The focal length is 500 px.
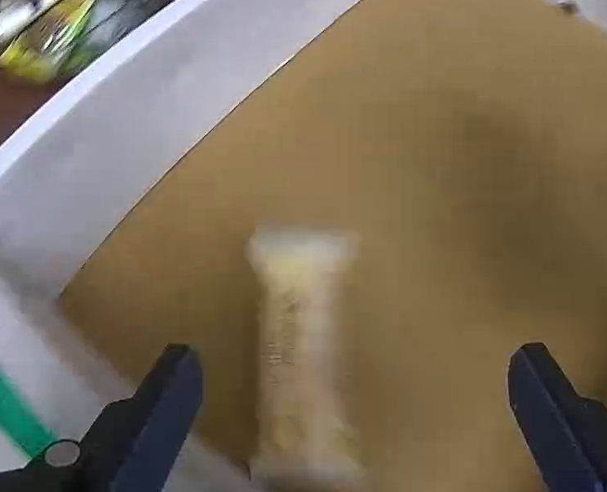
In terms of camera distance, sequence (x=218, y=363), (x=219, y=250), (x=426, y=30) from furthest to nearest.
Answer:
1. (x=426, y=30)
2. (x=219, y=250)
3. (x=218, y=363)

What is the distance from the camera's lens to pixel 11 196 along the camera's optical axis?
20.8 cm

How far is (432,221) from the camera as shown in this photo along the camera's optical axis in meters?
0.270

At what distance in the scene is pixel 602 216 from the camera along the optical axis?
0.267m

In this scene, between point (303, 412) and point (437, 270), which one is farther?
point (437, 270)

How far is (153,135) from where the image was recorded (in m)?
0.269

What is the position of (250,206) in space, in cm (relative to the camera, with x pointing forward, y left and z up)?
(27.7, 3.0, 2.2)

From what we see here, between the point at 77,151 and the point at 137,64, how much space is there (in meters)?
0.053

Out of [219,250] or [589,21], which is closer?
[219,250]

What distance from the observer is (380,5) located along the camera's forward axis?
36.4 cm

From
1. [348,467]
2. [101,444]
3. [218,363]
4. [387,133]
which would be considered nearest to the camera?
[101,444]

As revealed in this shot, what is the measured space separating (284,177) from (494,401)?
0.166 m

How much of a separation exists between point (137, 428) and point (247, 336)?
0.520ft

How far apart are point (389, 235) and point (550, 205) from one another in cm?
10.1

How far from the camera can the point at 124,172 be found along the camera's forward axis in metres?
0.264

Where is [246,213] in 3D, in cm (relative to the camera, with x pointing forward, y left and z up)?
(27.5, 3.1, 1.8)

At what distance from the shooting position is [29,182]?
214 millimetres

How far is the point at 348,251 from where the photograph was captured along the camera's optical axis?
0.262 m

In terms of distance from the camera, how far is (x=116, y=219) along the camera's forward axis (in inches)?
10.73

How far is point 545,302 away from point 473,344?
49 millimetres

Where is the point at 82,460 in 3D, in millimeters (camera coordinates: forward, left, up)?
(75, 38, -37)

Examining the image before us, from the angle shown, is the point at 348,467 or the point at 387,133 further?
the point at 387,133
